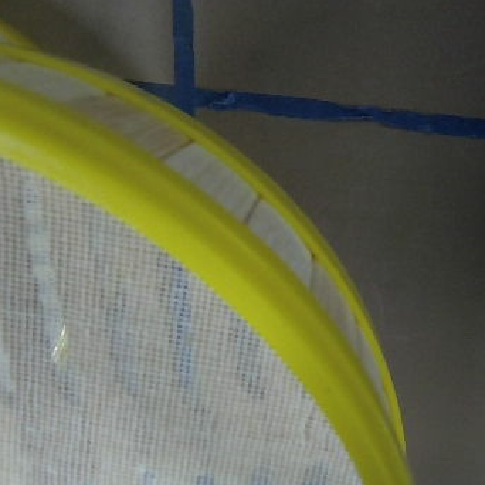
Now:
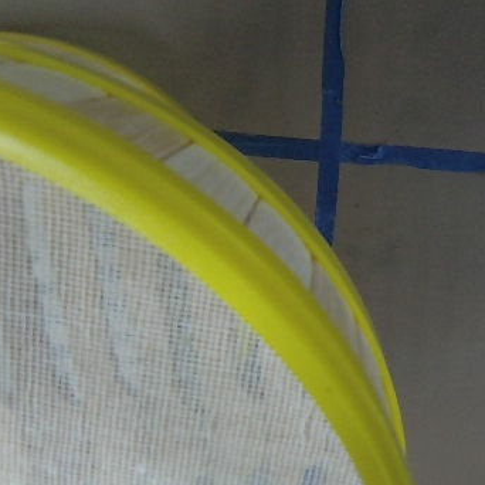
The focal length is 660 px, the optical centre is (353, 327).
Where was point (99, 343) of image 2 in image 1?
moved
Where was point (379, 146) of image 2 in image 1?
[230, 92]
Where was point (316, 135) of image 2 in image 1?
[171, 80]
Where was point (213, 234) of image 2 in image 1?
moved
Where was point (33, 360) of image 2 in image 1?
moved
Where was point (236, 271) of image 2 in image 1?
moved
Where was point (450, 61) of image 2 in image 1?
[293, 11]
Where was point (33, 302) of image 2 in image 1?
moved
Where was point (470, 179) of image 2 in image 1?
[319, 126]
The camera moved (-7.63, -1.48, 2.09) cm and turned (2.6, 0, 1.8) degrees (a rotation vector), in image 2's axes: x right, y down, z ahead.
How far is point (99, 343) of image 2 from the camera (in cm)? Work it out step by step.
Match in image 1: it moved, so can't triangulate
Depth ≈ 13.9 cm
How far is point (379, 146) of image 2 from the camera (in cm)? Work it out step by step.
Match in image 1: (230, 92)
Lens distortion: small
With the camera's turn undone = (230, 92) rotated by (-2.6, 0, -1.8) degrees = (225, 129)
Shift in x = 225 − 379 = -154 px
Pixels from centre = 225 − 353 = -128 px
Depth = (focal length × move right − pixels from centre × move ahead) / shift = (660 × (-7.63) − (-128) × 2.09) / (-154) = (-5035.8 − (-267.52)) / (-154) = -4768.28 / (-154) = 31.0 cm
